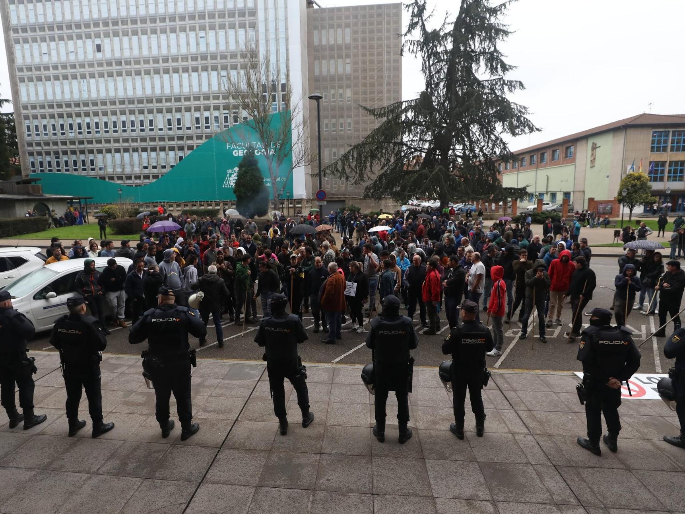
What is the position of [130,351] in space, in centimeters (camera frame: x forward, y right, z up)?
(784, -407, -182)

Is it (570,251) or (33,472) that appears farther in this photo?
(570,251)

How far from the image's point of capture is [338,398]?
598 cm

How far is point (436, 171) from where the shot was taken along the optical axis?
23.8m

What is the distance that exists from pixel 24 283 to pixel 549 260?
12283mm

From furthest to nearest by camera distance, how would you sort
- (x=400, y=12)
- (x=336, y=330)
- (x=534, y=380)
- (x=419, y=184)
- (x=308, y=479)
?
1. (x=400, y=12)
2. (x=419, y=184)
3. (x=336, y=330)
4. (x=534, y=380)
5. (x=308, y=479)

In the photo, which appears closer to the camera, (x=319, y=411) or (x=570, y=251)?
(x=319, y=411)

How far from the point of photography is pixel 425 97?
24584 mm

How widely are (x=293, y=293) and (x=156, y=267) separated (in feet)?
10.1

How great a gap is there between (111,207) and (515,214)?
38298 millimetres

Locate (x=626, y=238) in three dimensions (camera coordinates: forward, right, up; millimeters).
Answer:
(18772, 12564, 796)

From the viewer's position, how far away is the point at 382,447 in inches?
187

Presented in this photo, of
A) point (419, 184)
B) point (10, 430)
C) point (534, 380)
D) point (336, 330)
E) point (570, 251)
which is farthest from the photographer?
point (419, 184)

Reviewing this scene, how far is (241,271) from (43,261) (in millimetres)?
6048

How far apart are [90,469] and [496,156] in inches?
1020

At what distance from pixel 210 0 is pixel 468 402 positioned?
6287cm

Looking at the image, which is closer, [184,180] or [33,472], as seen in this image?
[33,472]

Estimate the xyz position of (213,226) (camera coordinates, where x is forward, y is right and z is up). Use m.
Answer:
(24.53, -7.70, 1.83)

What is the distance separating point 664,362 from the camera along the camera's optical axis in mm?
7488

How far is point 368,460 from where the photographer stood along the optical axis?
14.7 feet

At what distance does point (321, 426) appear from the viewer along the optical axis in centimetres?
517

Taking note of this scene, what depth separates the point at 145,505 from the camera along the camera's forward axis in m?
3.77

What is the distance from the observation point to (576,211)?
4684cm
